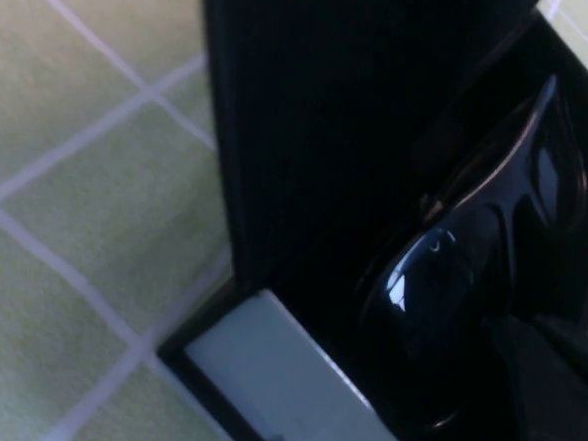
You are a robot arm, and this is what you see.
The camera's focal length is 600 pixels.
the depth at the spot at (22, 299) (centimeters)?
It's 10.6 centimeters away.
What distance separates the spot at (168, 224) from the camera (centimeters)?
12.9 centimeters, roughly.
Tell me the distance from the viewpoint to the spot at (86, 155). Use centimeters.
It's 12.6 centimeters away.
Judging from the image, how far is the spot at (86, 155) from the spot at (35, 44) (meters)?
It's about 0.028 meters.
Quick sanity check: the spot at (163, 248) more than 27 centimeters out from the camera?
No.
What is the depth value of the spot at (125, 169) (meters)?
Depth: 0.129 meters.
